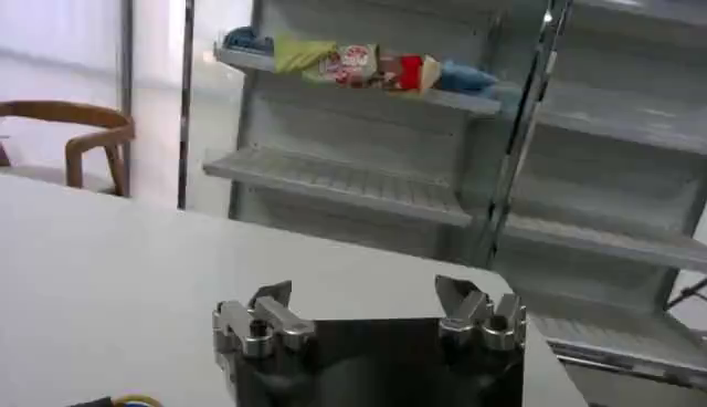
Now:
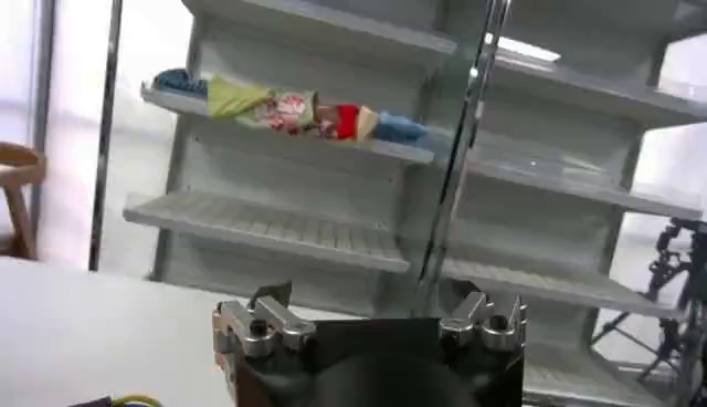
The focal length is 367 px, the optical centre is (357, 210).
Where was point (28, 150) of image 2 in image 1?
[118, 114]
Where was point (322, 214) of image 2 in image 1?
[382, 169]
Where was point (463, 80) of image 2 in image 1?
[536, 24]
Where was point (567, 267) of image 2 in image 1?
[644, 226]
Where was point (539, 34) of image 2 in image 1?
out of view
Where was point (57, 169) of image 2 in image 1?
[143, 130]
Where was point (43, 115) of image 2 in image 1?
[128, 81]
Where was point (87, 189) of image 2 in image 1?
[168, 148]
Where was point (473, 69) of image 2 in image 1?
[548, 13]
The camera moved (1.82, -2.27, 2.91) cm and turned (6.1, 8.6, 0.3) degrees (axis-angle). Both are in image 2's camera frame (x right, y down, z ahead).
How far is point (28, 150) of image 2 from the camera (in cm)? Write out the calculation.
Match in image 1: (118, 114)
Lens distortion: small
Without the rotation = (118, 114) rotated by (-6.1, -8.6, -0.3) degrees = (37, 147)
Shift in x = 37 - 28 = 9 px, too small to triangulate
Depth ≈ 145.3 cm
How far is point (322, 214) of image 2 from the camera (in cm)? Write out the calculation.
Match in image 1: (382, 169)
Lens distortion: small
Without the rotation = (382, 169) rotated by (-6.1, -8.6, -0.3) degrees = (327, 208)
Shift in y = 208 - 214 = -6 px, too small to triangulate
Depth ≈ 150.5 cm
